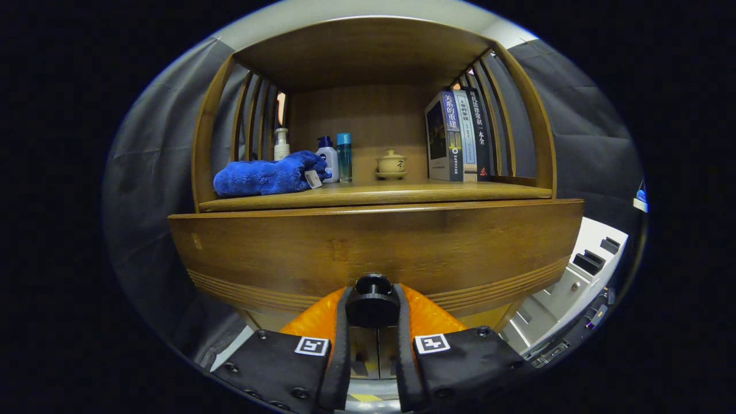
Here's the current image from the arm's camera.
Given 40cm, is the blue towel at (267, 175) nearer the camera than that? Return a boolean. True
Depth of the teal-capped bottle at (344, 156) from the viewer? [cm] 45.2cm.
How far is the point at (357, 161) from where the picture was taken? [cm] 53.5cm.
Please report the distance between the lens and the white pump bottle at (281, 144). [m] 0.428m.
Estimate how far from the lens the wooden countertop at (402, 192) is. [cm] 19.4cm.
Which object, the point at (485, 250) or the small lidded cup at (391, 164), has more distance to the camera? The small lidded cup at (391, 164).
